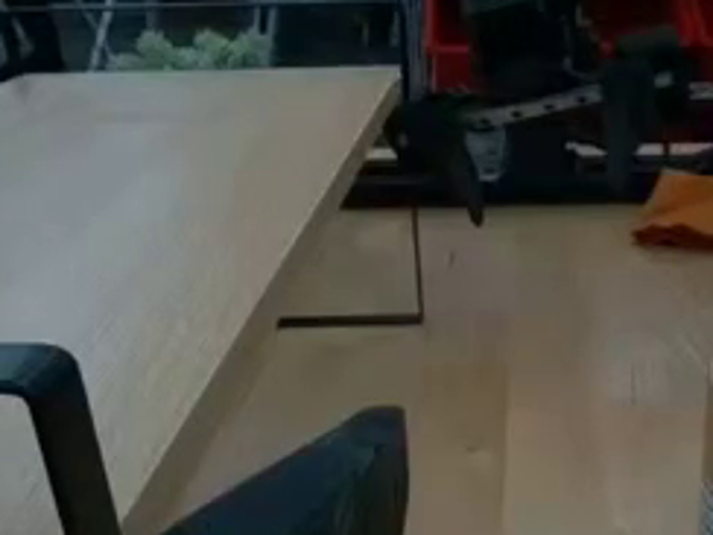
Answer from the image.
Input: Determine whether point 39,36 is positioned at a distance of less than 10000 millimetres from the camera. (yes/no)
Output: yes
Input: What's the camera depth reading for point 492,276?
Output: 608 millimetres
Input: dist point 533,384 to point 609,83?
Output: 181 millimetres
Input: How far off is point 395,162 from whoever took this picture?
Output: 824 millimetres
Input: what is distance between point 676,328 and point 13,30
Output: 3644 millimetres
Input: Find the distance between point 533,384 and the camera.
Output: 474 millimetres
Input: how far point 492,276 from point 395,162
Output: 242 millimetres
Input: Please identify which of point 13,30 and point 676,328 is nearest the camera.
Output: point 676,328
